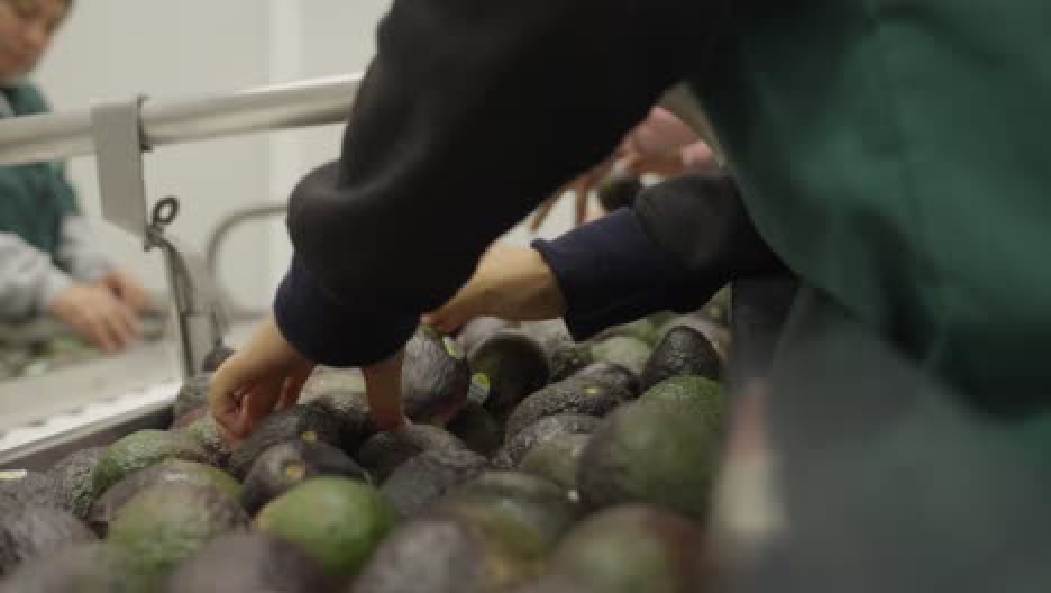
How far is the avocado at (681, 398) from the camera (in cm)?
70.5
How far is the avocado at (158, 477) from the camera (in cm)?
69.0
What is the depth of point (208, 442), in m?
0.85
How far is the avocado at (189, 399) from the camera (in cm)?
98.3
